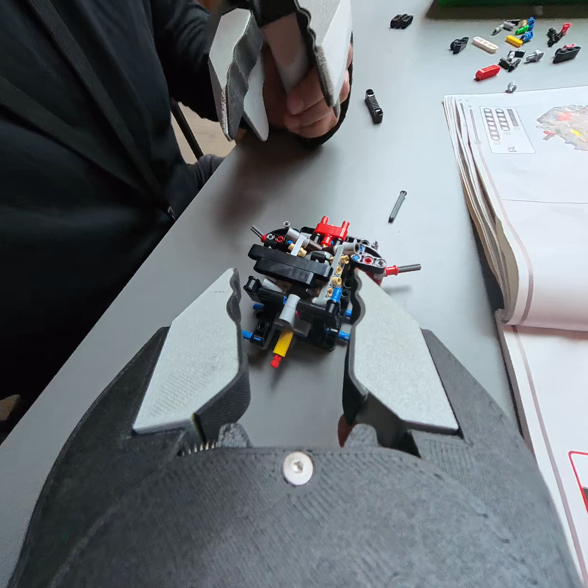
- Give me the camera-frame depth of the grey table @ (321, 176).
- 9.7 in
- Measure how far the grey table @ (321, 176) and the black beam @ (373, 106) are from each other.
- 4.4 in
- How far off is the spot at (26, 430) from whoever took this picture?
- 6.7 in
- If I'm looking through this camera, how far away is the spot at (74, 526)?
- 1.8 in
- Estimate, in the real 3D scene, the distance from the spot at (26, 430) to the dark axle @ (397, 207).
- 12.4 in
